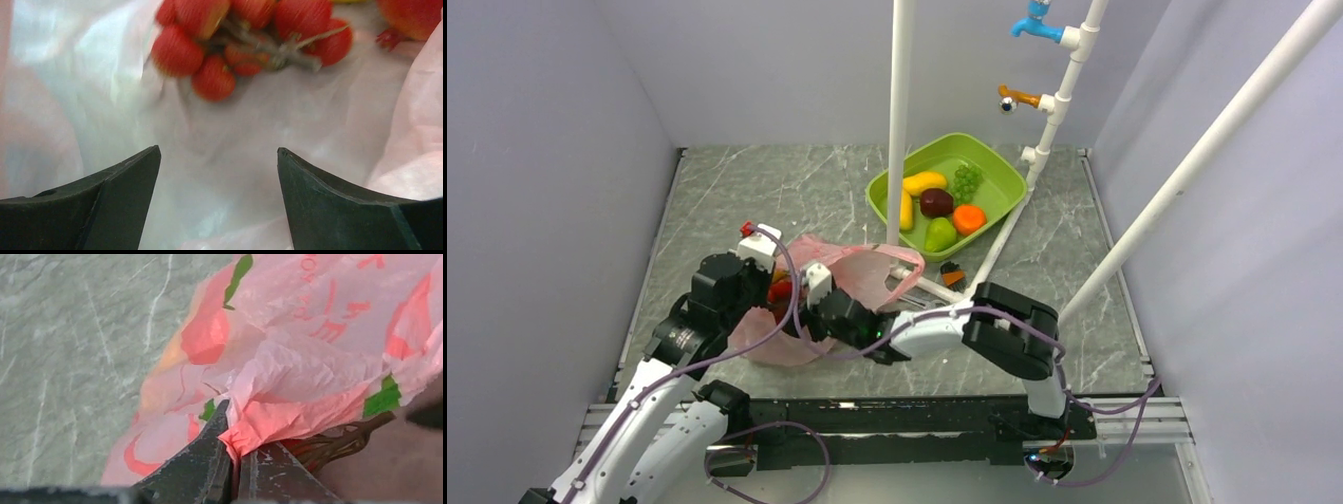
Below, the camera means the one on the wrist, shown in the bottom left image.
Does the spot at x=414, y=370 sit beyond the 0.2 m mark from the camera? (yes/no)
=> No.
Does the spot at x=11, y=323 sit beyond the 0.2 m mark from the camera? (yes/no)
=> Yes.
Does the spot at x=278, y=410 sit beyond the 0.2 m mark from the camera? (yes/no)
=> No.
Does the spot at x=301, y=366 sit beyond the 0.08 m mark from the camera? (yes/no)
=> Yes.
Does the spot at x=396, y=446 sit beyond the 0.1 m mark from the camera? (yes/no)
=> Yes.
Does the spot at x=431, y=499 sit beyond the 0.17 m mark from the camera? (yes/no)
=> Yes.
